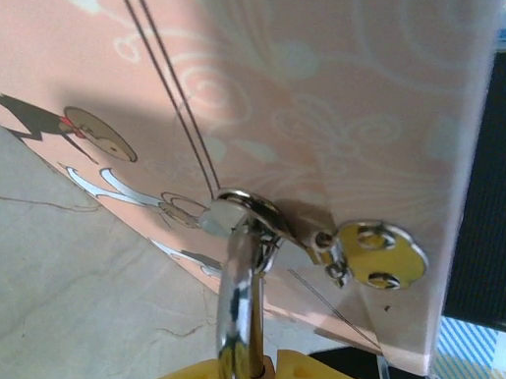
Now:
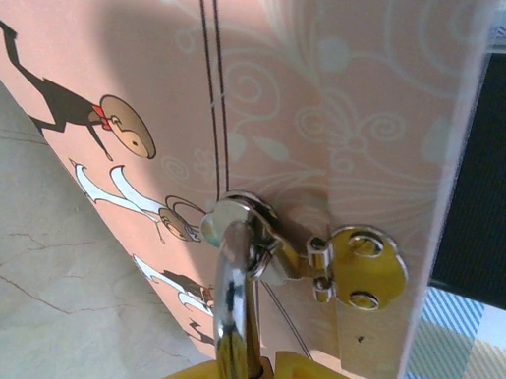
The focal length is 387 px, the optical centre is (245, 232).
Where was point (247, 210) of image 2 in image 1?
moved
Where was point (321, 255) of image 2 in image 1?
moved
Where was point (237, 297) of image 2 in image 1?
moved
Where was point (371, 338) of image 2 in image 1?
moved
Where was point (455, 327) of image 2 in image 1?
[467, 355]
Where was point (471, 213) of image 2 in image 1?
[474, 228]
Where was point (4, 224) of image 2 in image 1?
out of view
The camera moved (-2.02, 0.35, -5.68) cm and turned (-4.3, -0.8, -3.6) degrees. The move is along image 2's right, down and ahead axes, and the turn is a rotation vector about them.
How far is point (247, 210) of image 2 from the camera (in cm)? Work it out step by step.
In image 1: it moved, so can't triangulate
Estimated depth ≈ 6.4 cm
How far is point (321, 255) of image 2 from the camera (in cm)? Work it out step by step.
In image 1: it moved, so can't triangulate
Estimated depth ≈ 6.5 cm
